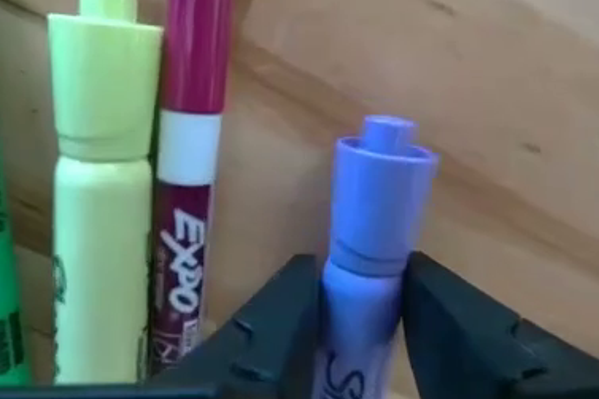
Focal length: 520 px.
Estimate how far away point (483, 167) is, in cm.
10.9
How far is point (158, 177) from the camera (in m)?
0.097
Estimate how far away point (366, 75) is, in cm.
10.3
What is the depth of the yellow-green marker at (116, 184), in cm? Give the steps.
True size ~ 1.6 cm
Edge pixels: (54, 184), (151, 184)
Size in pixels = 151 - 54 = 97 px
Distance from the camera = focal length * true size / size in pixels = 520 * 1.6 / 97 = 8.6 cm
